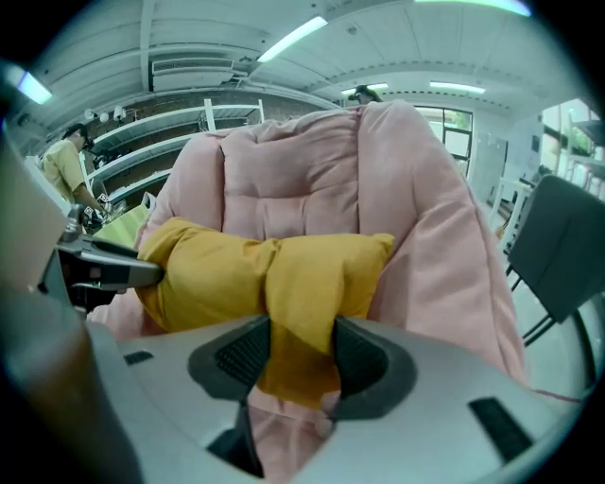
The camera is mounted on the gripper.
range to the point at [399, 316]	0.133 m
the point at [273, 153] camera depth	0.286 m
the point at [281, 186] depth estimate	0.317 m
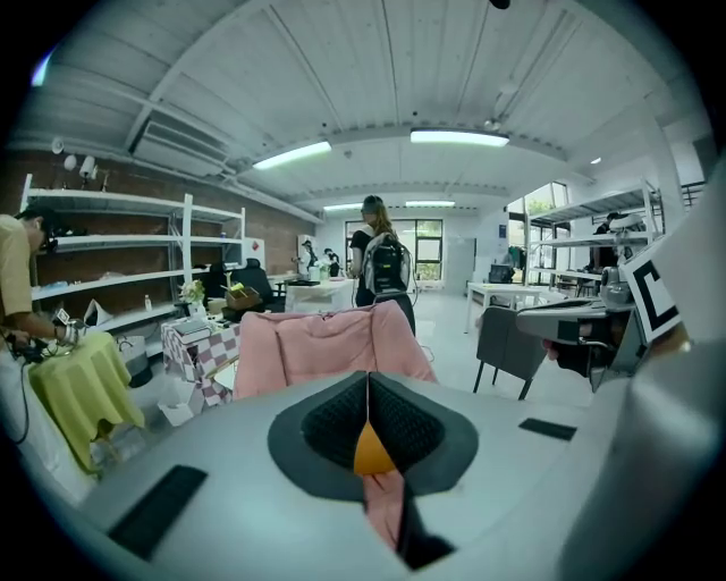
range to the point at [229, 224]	2.477 m
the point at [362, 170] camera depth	3.063 m
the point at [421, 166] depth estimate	2.783 m
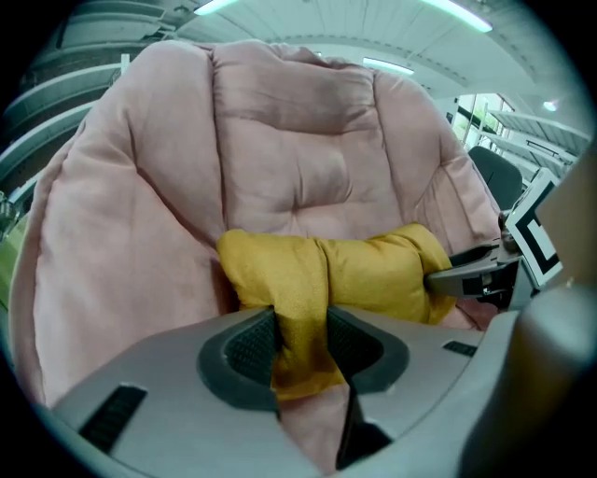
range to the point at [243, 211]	0.192 m
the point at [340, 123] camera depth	0.230 m
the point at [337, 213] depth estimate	0.268 m
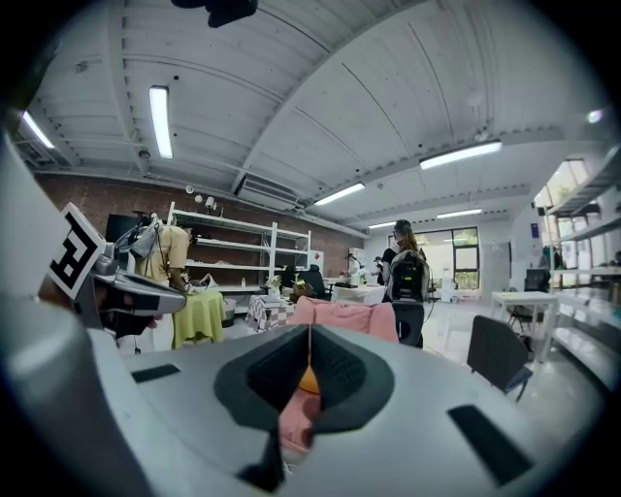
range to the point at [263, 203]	3.319 m
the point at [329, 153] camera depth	2.092 m
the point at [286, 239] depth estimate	3.907 m
